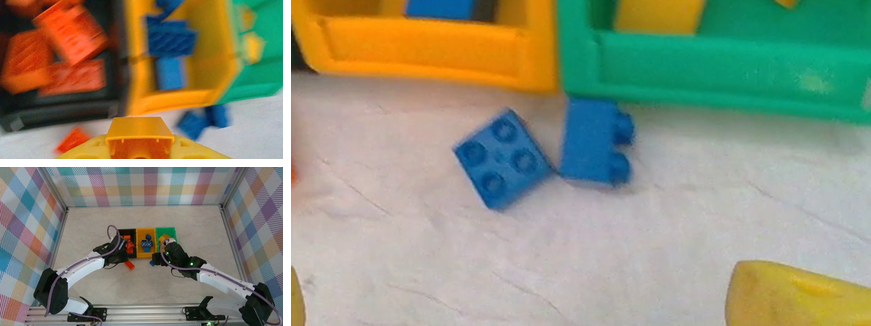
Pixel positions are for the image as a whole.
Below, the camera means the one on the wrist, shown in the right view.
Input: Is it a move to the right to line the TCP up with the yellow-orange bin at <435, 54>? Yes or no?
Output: No
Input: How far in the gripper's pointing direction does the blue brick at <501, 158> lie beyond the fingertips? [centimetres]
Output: 12.4 centimetres
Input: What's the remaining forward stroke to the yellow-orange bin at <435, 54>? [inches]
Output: 5.6 inches
